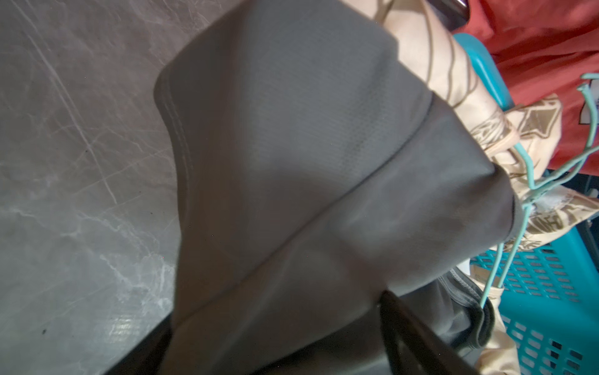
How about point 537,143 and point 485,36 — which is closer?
point 537,143

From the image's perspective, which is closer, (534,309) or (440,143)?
(440,143)

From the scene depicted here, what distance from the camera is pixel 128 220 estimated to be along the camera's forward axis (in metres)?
0.16

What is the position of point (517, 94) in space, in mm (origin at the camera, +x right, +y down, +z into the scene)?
(267, -100, 248)

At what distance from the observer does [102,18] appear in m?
0.16

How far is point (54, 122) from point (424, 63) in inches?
9.01

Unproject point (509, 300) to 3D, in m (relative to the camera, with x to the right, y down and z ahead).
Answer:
(0.271, 0.135, 0.261)

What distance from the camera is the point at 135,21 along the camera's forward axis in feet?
0.55

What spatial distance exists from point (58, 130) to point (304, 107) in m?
0.19

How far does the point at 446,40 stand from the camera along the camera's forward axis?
8.5 centimetres

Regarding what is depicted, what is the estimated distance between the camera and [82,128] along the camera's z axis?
152 mm

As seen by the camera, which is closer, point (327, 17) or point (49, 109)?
point (327, 17)

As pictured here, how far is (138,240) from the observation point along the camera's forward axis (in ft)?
0.53

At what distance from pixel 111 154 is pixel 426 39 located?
8.08 inches

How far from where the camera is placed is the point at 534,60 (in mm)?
242

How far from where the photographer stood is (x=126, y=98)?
0.16 meters

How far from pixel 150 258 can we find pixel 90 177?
7.0 cm
